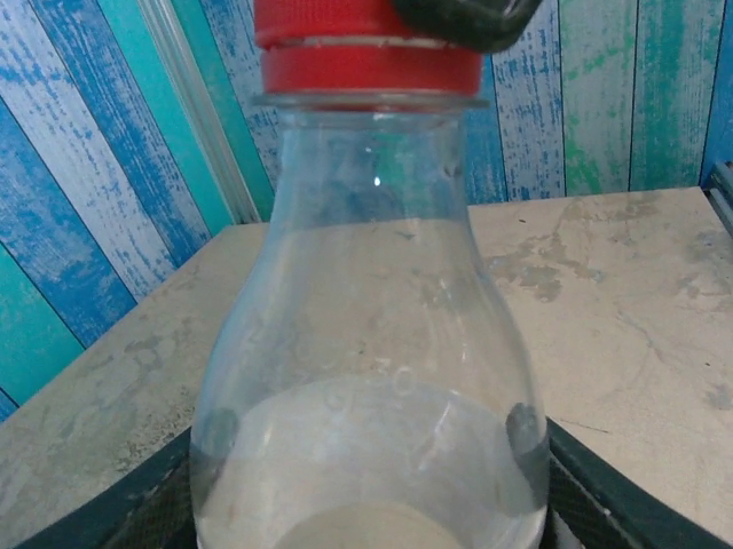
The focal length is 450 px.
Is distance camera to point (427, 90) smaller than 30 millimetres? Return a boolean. False
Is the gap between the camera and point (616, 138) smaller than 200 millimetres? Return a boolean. False
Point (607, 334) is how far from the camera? 367 millimetres.
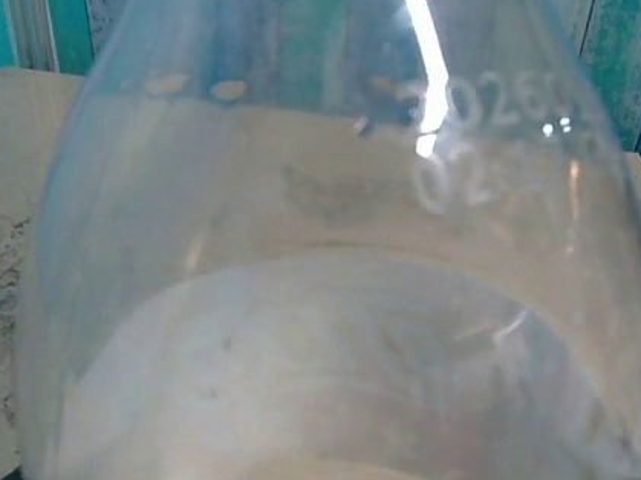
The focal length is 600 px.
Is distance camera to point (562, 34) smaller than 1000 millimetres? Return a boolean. True
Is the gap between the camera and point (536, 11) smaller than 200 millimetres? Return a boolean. False
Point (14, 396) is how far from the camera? 276 millimetres.
